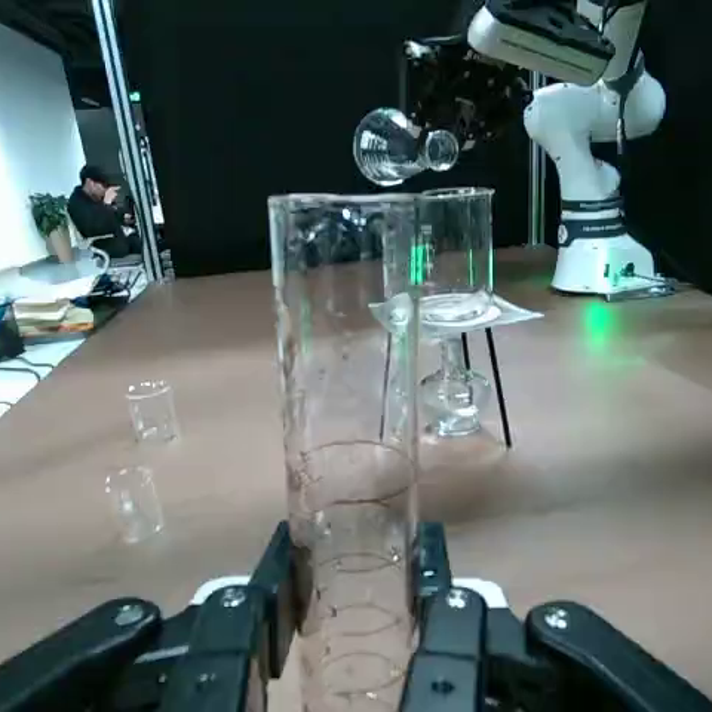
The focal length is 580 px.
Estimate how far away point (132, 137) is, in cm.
147.9
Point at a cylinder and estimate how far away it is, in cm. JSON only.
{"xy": [341, 248], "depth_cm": 10.8}
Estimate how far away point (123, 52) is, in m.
1.44
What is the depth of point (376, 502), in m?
0.13
